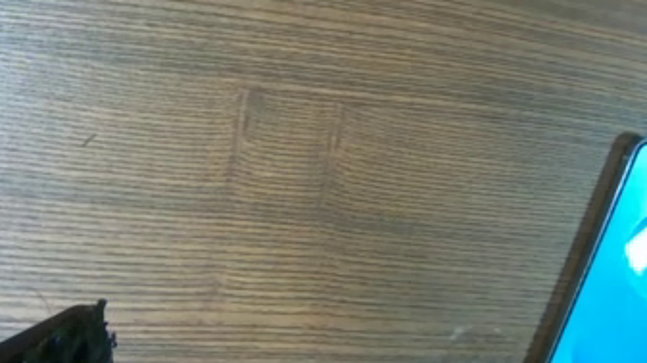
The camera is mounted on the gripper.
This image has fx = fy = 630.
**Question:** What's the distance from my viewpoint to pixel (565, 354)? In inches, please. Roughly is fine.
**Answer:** 11 in

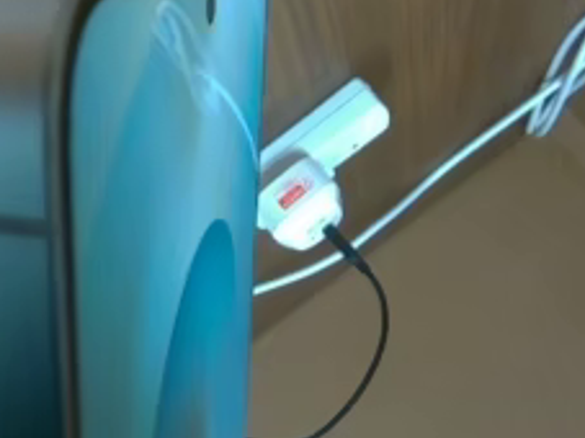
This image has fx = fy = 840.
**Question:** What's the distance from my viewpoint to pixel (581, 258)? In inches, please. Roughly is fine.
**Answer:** 35 in

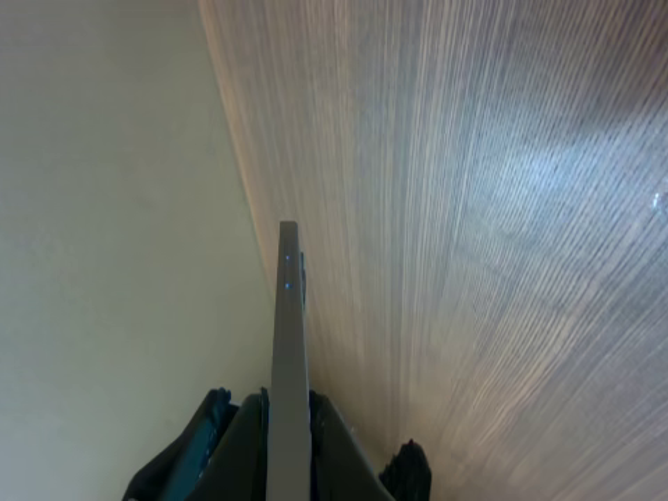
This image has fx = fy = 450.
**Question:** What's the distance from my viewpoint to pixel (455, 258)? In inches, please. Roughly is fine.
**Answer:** 14 in

